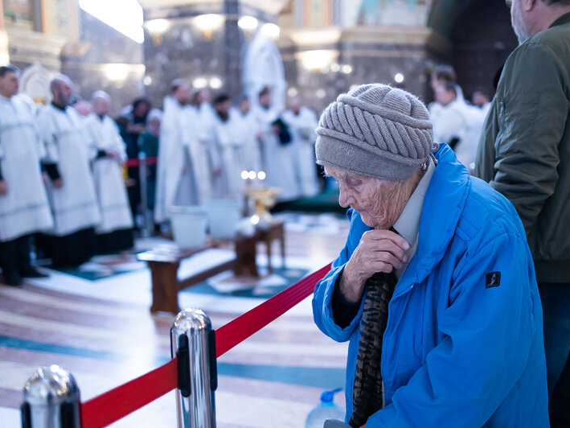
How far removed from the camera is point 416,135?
4.29 ft

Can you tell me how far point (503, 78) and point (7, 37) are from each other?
21.0 feet

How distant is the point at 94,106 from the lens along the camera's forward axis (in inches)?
281

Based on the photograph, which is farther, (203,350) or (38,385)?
(203,350)

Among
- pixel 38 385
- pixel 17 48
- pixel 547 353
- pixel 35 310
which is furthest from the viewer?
pixel 17 48

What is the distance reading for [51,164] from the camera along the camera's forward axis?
6.09m

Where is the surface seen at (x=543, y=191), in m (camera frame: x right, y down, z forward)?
(0.81, -0.07, 1.81)

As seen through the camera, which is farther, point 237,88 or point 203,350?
point 237,88

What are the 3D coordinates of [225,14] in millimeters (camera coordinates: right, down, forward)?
(-1032, -3449, 9892)

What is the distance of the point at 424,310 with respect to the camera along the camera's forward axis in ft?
4.39

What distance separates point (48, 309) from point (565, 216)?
4045 millimetres

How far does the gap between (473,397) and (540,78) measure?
3.63 feet

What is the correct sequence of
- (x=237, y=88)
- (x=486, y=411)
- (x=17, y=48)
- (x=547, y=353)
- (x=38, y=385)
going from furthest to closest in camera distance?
(x=237, y=88) → (x=17, y=48) → (x=547, y=353) → (x=486, y=411) → (x=38, y=385)

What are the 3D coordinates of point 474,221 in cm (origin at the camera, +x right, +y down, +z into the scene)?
(43, 2, 130)

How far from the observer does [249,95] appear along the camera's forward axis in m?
10.7

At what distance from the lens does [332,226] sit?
8965 mm

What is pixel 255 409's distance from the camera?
2826mm

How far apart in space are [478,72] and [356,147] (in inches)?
643

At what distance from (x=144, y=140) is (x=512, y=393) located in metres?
8.11

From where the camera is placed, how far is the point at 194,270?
602 centimetres

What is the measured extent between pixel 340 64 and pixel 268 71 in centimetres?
243

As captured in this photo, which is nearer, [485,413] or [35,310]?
[485,413]

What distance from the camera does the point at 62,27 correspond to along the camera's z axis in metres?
8.13
